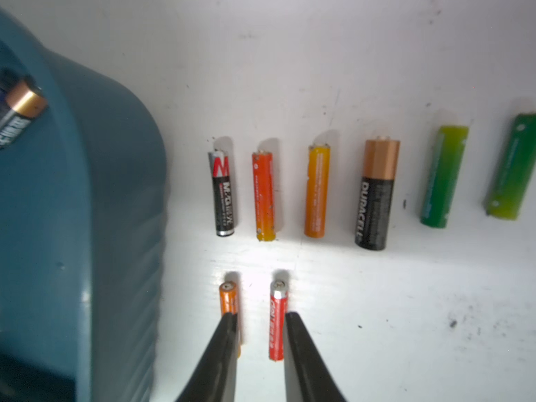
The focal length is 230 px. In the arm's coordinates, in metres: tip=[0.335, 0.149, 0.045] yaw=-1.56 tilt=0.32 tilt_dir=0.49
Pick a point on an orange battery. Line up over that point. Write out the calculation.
Orange battery: pixel (229, 299)
Going straight down, the gripper lands at: (265, 274)
Gap right in the image ≈ -0.019 m
Gap up in the image ≈ -0.011 m
Image right, in the arm's axes = (cos(yaw), sin(yaw)) = (cos(-1.56), sin(-1.56)) = (0.011, -1.000)
Image up, in the arm's axes = (-sin(yaw), cos(yaw)) = (1.000, 0.011)
Move = gap right × image right + gap up × image up = -0.019 × (0.011, -1.000) + (-0.011) × (1.000, 0.011) = (-0.011, 0.019) m
Target = tip + move = (0.335, 0.149) + (-0.011, 0.019) = (0.324, 0.168) m
Length of the move = √((-0.011)² + 0.019²) = 0.022 m
Lined up already (within 0.02 m)? 0.022 ≥ 0.02, so no
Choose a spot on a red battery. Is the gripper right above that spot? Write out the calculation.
Red battery: pixel (276, 320)
Going straight down, the gripper lands at: (265, 274)
Gap right in the image ≈ 0.007 m
Gap up in the image ≈ -0.020 m
Image right, in the arm's axes = (cos(yaw), sin(yaw)) = (cos(-1.56), sin(-1.56)) = (0.011, -1.000)
Image up, in the arm's axes = (-sin(yaw), cos(yaw)) = (1.000, 0.011)
Move = gap right × image right + gap up × image up = 0.007 × (0.011, -1.000) + (-0.020) × (1.000, 0.011) = (-0.020, -0.007) m
Target = tip + move = (0.335, 0.149) + (-0.020, -0.007) = (0.315, 0.142) m
Length of the move = √((-0.020)² + (-0.007)²) = 0.021 m
Lined up (within 0.02 m)? 0.021 ≥ 0.02, so no
